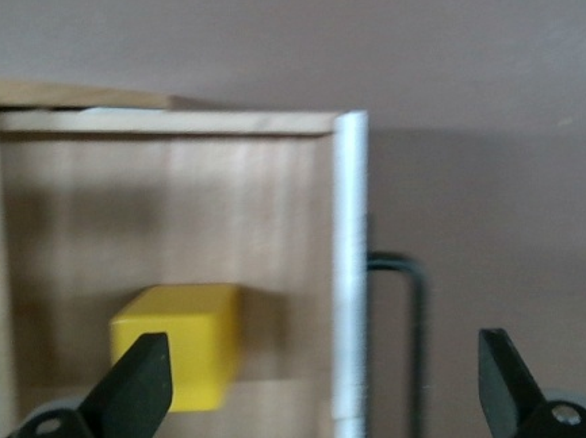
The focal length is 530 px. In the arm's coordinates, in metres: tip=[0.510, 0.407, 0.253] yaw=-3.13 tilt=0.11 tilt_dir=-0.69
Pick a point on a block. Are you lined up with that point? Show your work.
Block: at (182, 341)
Spot straight below the gripper: (346, 275)
Gap right in the picture ~ -0.080 m
Gap up in the picture ~ -0.036 m
Picture right, in the arm's axes = (cos(yaw), sin(yaw)) = (cos(-3.13), sin(-3.13)) = (-1.000, -0.012)
Picture up, in the arm's axes = (-sin(yaw), cos(yaw)) = (0.012, -1.000)
Move = gap right * picture right + gap up * picture up = -0.080 * (-1.000, -0.012) + (-0.036) * (0.012, -1.000) = (0.080, 0.037) m
New position = tip + move = (0.510, 0.407) + (0.080, 0.037) = (0.590, 0.444) m
Distance to move = sqrt(0.080**2 + 0.037**2) = 0.088 m
Lined up (within 0.02 m)? 0.088 >= 0.02, so no
